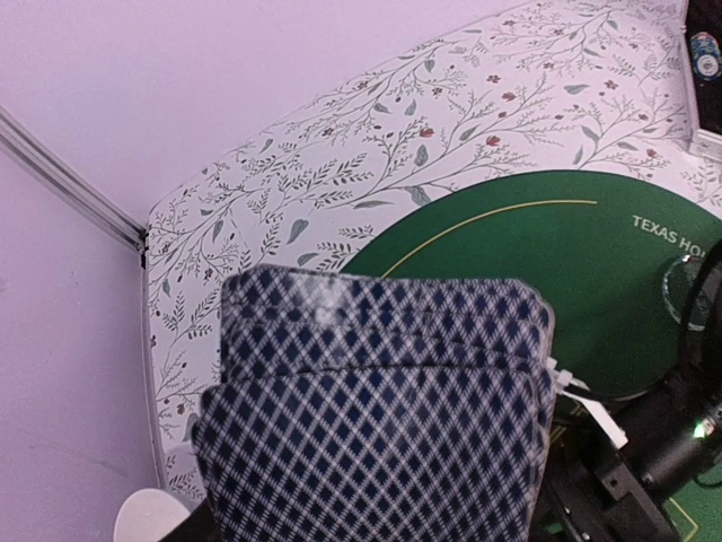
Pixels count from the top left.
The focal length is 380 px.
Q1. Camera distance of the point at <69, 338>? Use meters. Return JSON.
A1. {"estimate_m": 0.348}

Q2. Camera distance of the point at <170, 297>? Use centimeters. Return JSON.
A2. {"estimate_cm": 42.0}

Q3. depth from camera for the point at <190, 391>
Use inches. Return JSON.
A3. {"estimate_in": 13.7}

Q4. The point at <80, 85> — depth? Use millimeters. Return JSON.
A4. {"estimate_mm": 353}

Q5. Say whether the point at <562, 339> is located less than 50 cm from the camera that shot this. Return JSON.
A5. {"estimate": true}

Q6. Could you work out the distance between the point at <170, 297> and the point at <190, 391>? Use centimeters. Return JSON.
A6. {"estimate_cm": 12.6}

